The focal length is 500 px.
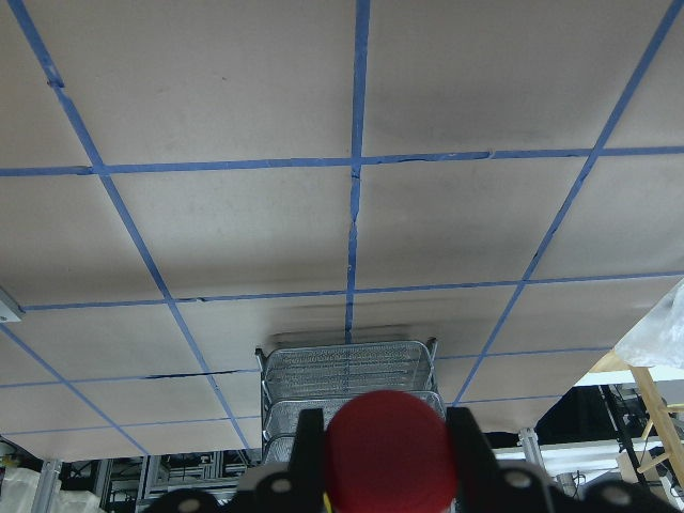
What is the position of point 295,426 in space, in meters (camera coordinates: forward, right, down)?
(0.814, -0.081, 0.277)

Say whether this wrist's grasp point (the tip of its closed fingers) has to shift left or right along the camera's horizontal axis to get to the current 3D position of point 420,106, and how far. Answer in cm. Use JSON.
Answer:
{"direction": "right", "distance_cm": 5.3}

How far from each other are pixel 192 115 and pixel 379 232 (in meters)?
0.244

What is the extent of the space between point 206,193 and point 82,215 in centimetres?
13.4

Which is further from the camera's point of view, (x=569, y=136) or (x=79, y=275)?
(x=79, y=275)

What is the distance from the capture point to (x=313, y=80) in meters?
0.404

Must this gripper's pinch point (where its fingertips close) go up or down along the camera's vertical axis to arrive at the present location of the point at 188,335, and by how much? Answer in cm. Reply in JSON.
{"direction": "down", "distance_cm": 5.7}

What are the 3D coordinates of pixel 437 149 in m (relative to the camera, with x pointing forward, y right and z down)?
(0.475, 0.089, -0.105)

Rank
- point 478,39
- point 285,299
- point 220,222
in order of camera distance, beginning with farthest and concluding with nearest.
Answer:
point 285,299 → point 220,222 → point 478,39

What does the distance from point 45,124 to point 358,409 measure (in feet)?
1.345

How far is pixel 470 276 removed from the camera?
66.3 cm

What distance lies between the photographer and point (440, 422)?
5.53 inches

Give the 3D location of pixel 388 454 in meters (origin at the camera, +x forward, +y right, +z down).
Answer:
(0.134, 0.012, 0.053)

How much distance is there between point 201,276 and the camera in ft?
2.025

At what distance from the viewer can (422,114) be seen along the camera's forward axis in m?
0.440

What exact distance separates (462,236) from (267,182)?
0.242m

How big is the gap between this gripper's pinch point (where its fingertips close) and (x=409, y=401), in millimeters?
23

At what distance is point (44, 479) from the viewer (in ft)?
4.015

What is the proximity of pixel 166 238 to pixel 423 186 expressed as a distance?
289 millimetres

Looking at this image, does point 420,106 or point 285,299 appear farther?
point 285,299

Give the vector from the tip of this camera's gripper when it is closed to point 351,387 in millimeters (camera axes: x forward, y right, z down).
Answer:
(686, -2, 163)

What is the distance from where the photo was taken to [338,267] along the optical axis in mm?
624

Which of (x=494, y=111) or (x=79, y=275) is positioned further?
(x=79, y=275)

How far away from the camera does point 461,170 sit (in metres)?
0.500

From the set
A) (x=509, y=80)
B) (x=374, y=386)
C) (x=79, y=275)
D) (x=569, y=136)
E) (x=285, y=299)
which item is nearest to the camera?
(x=509, y=80)

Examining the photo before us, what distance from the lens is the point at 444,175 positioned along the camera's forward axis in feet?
1.658

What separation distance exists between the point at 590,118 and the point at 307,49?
10.58 inches
